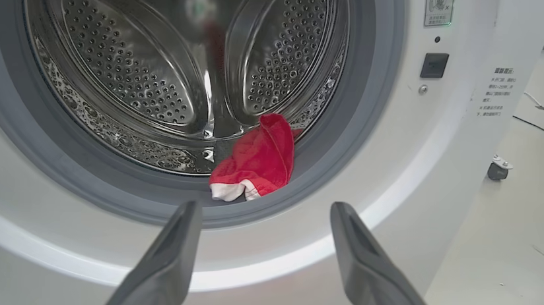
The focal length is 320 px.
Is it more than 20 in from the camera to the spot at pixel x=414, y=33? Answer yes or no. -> No
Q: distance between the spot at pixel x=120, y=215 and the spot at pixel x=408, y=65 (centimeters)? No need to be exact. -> I'd say 30 cm.
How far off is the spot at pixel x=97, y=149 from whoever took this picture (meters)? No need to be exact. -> Around 0.31 m.
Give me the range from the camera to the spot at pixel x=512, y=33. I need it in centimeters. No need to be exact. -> Close to 26 cm.
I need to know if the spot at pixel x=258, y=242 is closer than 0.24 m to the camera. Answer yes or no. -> No
